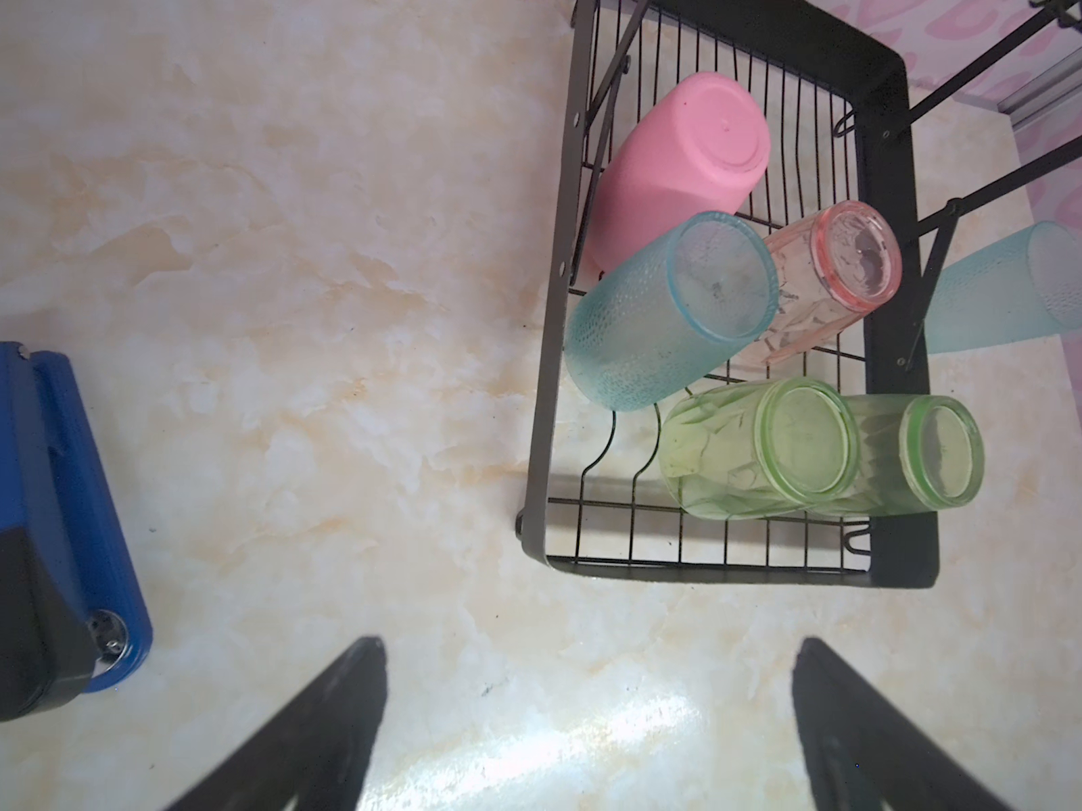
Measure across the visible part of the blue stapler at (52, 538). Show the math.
True span ≈ 15.3 cm
Edge pixels: (52, 352), (52, 707)
Span in the image = 707 − 352 = 355 px
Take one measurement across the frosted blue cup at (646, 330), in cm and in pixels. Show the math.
True span ≈ 12.5 cm
Edge pixels: (574, 381), (765, 248)
Span in the image = √((765 − 574)² + (381 − 248)²) = 233 px
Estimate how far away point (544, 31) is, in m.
0.35
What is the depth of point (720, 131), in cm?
22.3
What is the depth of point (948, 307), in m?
0.38
